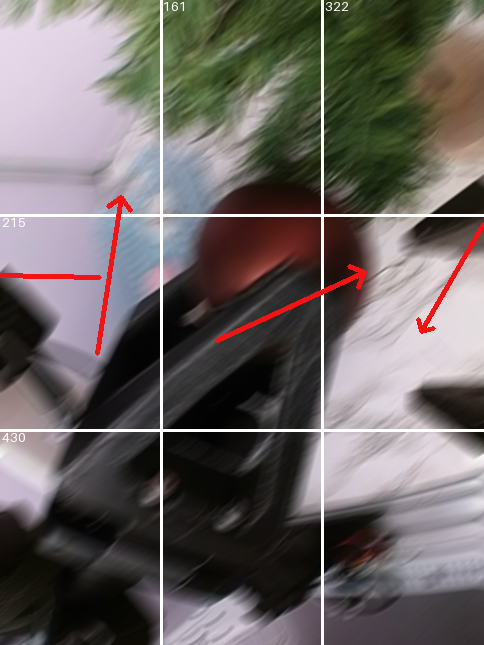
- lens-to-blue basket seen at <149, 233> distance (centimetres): 66
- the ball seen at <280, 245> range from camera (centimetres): 9
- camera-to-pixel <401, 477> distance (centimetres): 39
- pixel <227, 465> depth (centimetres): 11
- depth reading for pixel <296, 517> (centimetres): 50
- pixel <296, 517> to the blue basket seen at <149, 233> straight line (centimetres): 49
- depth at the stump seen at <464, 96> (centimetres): 25
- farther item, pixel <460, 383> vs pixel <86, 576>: pixel <86, 576>
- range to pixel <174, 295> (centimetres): 14
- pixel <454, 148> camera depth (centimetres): 27
